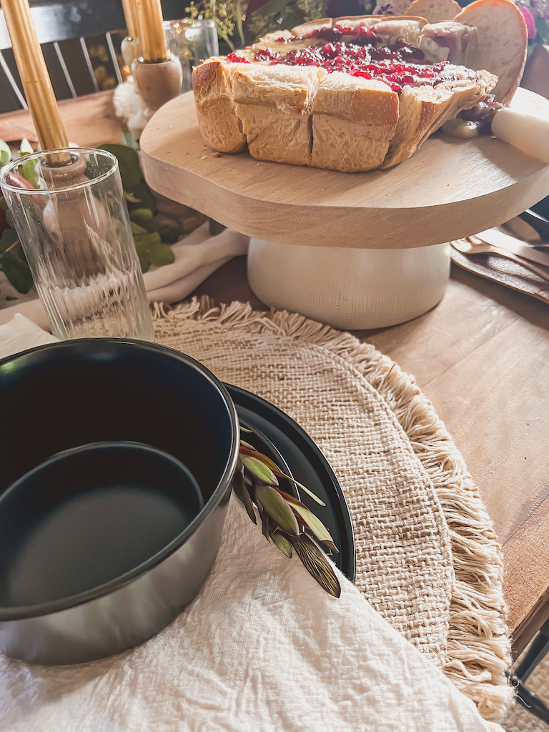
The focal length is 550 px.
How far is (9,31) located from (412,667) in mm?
479

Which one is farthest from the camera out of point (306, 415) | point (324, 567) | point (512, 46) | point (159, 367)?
point (512, 46)

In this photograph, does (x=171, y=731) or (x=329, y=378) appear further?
(x=329, y=378)

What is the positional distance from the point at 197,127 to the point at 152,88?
12cm

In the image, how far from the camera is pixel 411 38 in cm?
64

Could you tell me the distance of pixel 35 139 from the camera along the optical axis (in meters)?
0.78

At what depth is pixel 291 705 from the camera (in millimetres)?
238

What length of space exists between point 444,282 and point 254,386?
25 cm

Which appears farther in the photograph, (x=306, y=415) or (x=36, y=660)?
(x=306, y=415)

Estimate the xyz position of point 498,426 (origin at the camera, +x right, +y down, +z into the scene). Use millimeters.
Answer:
(182, 49, 444)

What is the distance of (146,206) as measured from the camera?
2.09 ft

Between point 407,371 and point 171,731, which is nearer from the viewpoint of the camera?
point 171,731

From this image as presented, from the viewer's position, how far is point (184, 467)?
343mm

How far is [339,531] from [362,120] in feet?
1.11

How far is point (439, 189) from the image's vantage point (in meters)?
0.45

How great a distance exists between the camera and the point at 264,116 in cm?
48

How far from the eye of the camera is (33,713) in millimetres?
232

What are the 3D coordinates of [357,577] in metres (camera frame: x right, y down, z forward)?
(0.05, 0.13, 0.33)

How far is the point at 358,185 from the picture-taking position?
1.53 ft

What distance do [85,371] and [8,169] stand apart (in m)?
0.18

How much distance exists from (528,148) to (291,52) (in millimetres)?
285

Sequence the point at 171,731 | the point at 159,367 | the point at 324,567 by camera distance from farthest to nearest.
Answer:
the point at 159,367 → the point at 324,567 → the point at 171,731

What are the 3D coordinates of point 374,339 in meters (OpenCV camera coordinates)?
(0.10, -0.03, 0.55)
